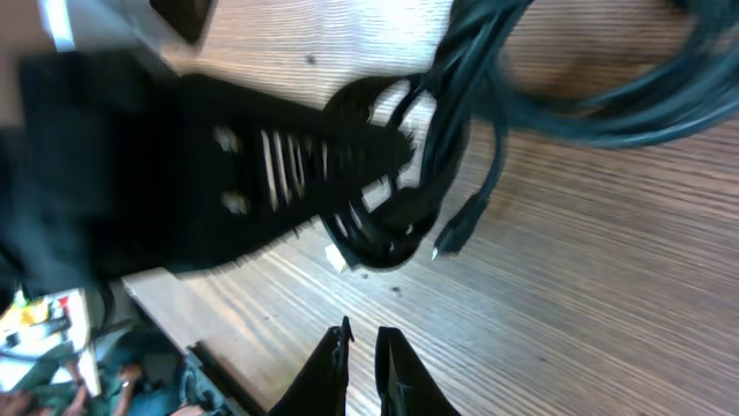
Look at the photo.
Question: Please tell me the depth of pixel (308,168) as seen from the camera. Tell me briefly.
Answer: Pixel (308,168) lies at roughly 13.2 cm from the camera.

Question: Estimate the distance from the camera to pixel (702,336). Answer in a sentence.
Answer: From the viewpoint of this photo, pixel (702,336) is 16.0 cm away.

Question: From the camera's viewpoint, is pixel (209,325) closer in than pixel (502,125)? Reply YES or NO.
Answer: NO.

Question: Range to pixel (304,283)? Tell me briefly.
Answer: The picture puts pixel (304,283) at a depth of 34.3 cm.

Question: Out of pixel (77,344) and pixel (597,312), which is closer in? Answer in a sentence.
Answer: From the camera's viewpoint, the closer of pixel (77,344) and pixel (597,312) is pixel (597,312).

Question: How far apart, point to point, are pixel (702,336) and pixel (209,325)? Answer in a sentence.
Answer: A straight line from pixel (702,336) to pixel (209,325) would be 51.1 cm long.

